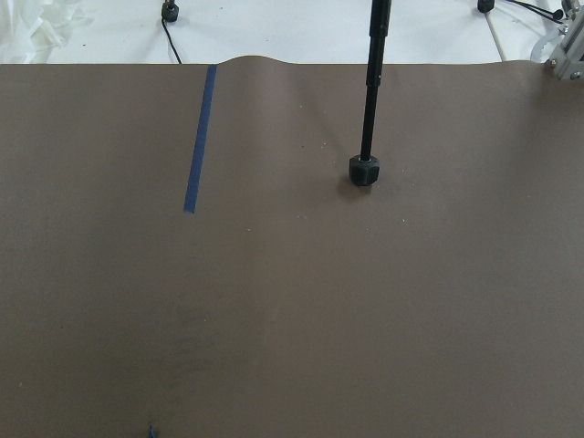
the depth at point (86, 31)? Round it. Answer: ~67 cm
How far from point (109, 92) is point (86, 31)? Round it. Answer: ~31 cm
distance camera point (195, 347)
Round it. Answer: ~31 cm
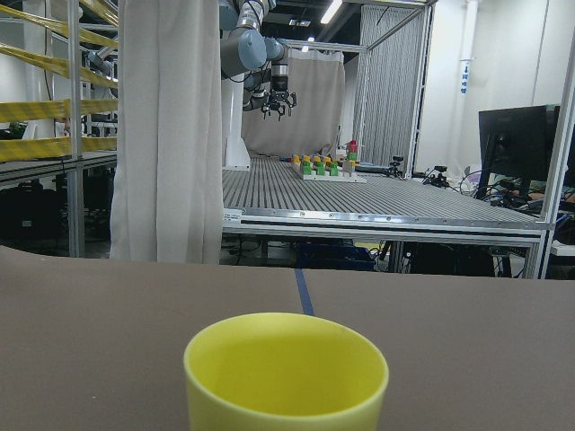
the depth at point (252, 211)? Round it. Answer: ~114 cm
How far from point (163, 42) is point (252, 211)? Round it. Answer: ~47 cm
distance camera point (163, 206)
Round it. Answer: ~103 cm
